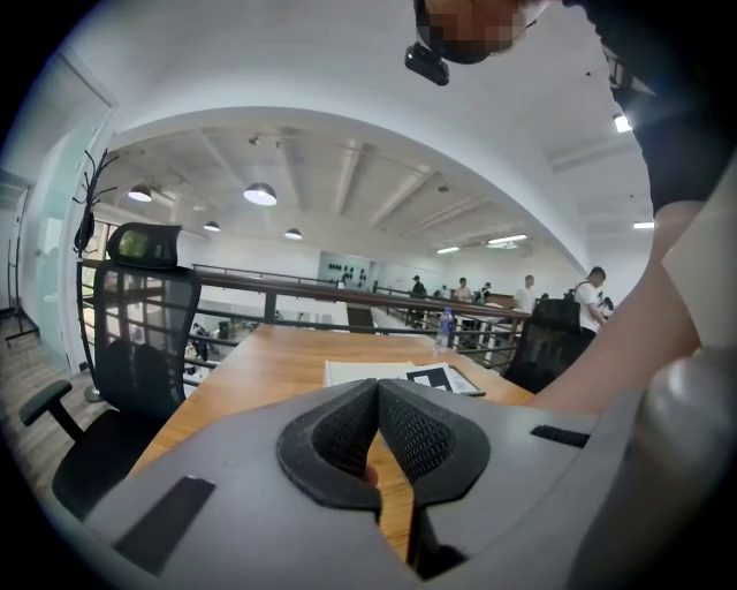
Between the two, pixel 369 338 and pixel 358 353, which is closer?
pixel 358 353

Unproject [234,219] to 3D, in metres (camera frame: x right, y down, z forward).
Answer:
(-4.517, -2.442, 4.575)

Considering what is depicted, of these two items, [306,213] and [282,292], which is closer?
[282,292]

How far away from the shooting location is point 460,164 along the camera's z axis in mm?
1155

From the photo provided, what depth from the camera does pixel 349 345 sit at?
0.78 m

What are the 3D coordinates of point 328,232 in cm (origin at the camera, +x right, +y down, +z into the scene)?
(-144.2, -205.7, 552.1)

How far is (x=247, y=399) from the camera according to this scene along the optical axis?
30.5 centimetres

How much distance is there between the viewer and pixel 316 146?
280.8cm

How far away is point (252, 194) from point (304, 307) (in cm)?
360.3

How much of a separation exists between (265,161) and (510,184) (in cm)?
461.6

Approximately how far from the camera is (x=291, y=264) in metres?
5.44

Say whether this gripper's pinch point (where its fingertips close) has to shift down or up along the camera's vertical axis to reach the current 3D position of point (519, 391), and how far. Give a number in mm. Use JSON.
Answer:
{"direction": "down", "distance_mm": 311}

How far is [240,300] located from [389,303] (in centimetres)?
537.1

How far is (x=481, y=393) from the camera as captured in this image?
0.45 meters

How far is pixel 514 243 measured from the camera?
3993 millimetres

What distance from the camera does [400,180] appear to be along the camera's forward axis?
363.8cm

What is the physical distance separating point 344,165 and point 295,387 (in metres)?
4.34

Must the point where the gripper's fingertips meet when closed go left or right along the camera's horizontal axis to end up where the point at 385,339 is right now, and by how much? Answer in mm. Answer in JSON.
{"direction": "right", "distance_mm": 65}

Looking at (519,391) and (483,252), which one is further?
(483,252)

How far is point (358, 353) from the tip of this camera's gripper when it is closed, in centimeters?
62.4

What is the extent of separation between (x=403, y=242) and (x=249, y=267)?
5.42 meters

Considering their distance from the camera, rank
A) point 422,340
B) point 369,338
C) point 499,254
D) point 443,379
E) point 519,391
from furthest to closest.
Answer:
point 499,254 > point 422,340 > point 369,338 > point 519,391 > point 443,379

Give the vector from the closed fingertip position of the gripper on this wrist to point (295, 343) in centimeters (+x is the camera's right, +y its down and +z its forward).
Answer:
(-32.7, 15.6, 56.4)

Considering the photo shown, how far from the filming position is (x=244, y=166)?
3.05 metres

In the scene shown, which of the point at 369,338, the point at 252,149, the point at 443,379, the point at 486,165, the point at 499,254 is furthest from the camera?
the point at 499,254

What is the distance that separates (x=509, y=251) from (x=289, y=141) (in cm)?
635.3

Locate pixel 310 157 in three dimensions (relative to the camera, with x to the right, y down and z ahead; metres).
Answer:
(-1.350, -2.993, 3.114)
